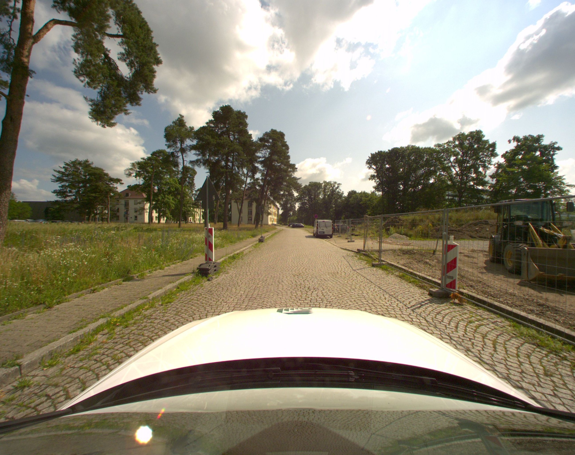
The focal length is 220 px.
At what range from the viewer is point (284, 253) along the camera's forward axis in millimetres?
11050

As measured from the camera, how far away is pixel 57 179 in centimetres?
6507

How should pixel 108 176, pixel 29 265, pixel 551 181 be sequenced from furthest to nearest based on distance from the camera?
pixel 108 176 > pixel 551 181 > pixel 29 265

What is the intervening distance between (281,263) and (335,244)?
29.2 ft

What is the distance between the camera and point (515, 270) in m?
6.84

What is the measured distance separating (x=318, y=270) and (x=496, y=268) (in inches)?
254

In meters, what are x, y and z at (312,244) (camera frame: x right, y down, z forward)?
(1.52, 1.31, 15.20)

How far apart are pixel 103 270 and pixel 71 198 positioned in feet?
283

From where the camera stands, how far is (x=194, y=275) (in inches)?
240

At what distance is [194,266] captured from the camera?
7.25m

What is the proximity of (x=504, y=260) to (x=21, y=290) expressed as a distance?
12.7 metres

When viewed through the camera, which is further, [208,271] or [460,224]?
[460,224]

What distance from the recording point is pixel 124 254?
6470 mm

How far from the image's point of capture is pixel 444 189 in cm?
6704

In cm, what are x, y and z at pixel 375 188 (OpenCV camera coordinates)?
(3034, -1321, 7736)

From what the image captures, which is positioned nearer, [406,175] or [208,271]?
[208,271]

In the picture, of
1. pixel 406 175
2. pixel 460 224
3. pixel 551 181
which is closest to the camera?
pixel 460 224

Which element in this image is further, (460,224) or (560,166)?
(560,166)

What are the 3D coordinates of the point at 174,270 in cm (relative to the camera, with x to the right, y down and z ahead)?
(-358, 132, 660)

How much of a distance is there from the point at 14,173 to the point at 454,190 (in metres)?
84.4

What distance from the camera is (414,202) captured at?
6439 cm

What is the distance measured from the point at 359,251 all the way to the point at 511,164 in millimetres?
60668

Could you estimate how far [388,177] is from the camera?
2855 inches
